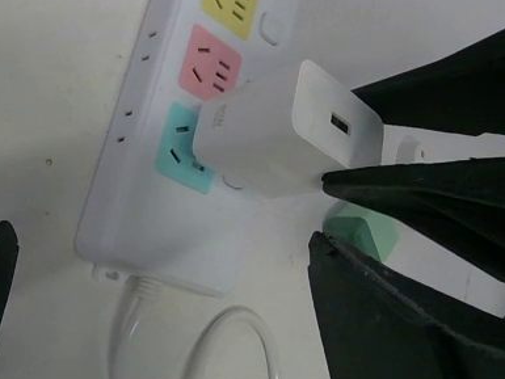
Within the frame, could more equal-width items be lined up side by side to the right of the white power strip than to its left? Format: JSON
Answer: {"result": "yes"}
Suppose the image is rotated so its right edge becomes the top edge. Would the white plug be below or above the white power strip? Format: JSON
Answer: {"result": "above"}
